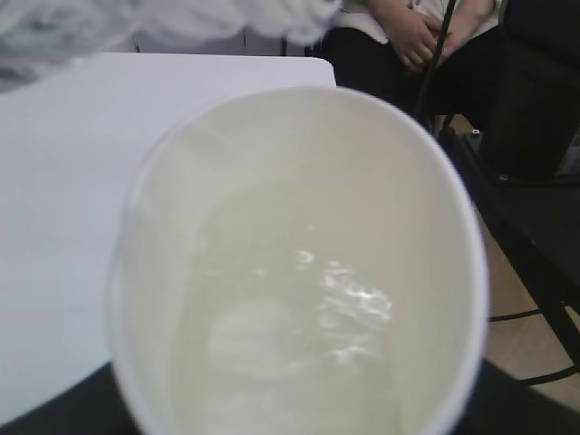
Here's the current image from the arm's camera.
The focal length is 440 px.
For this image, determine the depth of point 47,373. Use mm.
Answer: 279 mm
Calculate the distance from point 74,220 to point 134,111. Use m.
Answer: 0.174 m
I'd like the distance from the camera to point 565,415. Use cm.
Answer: 6.4 cm
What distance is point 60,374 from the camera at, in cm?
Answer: 27.9 cm
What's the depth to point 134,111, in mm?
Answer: 504 mm
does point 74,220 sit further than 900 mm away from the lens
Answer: No
